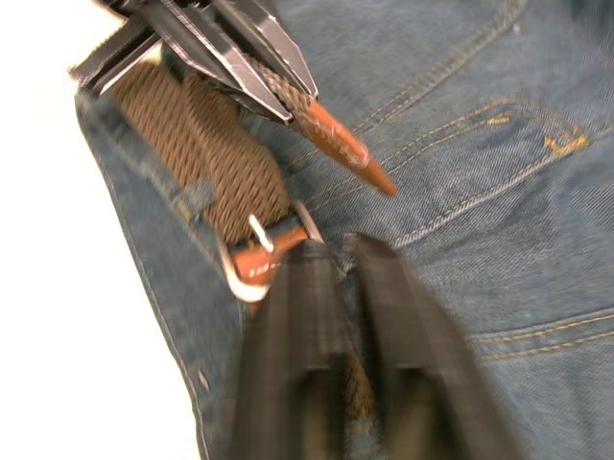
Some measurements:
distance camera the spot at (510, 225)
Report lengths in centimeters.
16.9

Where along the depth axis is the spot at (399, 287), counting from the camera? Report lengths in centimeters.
7.0

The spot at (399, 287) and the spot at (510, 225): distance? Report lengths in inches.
4.9

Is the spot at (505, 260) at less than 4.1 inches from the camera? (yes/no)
No.

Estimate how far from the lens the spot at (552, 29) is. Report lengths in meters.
0.212

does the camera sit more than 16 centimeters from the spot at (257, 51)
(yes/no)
No.

